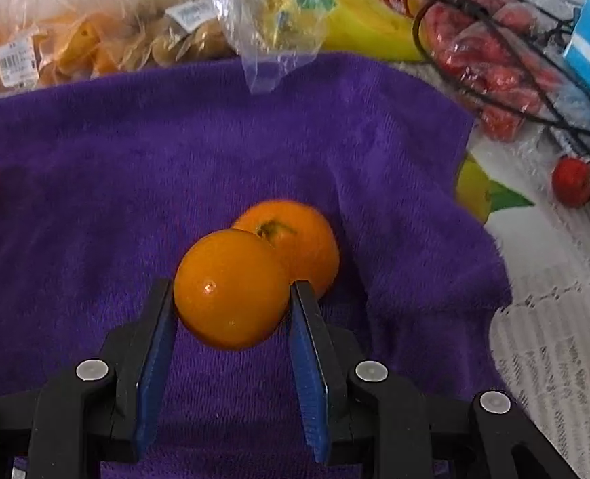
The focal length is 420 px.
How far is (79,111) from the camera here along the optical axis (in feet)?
0.753

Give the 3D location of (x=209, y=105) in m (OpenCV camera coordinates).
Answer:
(-0.049, -0.078, 0.232)

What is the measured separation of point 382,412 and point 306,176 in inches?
5.95

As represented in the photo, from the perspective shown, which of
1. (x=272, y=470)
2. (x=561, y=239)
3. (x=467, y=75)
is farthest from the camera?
(x=467, y=75)

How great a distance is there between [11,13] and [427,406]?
337 millimetres

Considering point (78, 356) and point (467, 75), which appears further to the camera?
point (467, 75)

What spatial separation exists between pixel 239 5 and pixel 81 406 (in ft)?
0.669

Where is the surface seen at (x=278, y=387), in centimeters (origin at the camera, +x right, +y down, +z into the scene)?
(-0.5, 5.6, 15.3)

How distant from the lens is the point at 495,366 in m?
0.154

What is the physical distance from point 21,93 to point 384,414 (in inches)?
10.86

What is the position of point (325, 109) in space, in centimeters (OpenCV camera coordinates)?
(1.8, -7.1, 22.5)

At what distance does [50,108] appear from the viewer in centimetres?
22.6

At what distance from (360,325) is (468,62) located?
0.172 m

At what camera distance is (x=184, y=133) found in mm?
235

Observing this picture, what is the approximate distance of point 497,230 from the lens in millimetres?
192

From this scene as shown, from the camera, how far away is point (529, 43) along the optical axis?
23.3cm

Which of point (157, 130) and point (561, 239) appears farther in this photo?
point (157, 130)

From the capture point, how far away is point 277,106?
8.95 inches

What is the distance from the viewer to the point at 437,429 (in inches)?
2.87

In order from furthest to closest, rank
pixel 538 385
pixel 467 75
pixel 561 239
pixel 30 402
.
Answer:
pixel 467 75, pixel 561 239, pixel 538 385, pixel 30 402

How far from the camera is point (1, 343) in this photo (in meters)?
0.159

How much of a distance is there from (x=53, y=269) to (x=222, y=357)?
97 mm
